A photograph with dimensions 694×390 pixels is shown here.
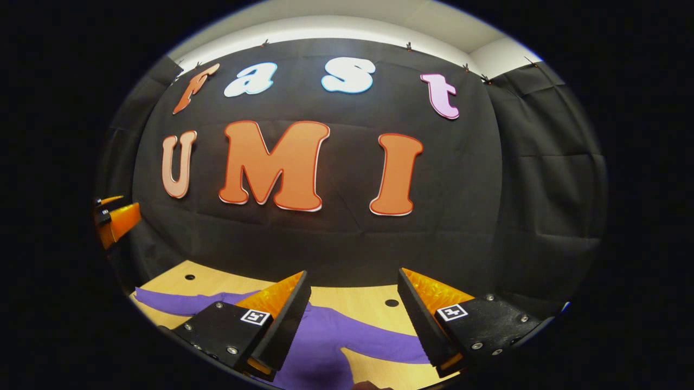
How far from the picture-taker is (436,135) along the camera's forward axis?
0.542 meters

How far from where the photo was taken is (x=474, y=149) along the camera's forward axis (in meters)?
0.559

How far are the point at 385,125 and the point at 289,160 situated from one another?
0.333 metres

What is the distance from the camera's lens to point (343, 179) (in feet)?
1.759

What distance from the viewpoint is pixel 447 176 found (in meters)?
0.583

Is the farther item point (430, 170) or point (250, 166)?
point (430, 170)

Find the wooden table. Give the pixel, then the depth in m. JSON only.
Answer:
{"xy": [358, 298], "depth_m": 0.592}

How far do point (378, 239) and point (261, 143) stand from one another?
54.3cm

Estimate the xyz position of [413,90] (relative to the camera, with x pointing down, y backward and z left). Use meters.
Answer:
(-0.470, -0.501, -0.249)

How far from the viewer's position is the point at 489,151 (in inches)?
21.77

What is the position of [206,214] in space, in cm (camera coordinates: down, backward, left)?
(6.1, -50.6, 54.2)

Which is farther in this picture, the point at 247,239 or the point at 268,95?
the point at 247,239

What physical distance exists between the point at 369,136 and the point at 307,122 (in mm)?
201

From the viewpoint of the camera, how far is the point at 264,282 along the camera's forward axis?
62.0 centimetres

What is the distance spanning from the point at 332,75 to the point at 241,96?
0.346m

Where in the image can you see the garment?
[325,338]

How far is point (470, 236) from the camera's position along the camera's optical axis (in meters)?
0.634

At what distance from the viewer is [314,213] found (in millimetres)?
552
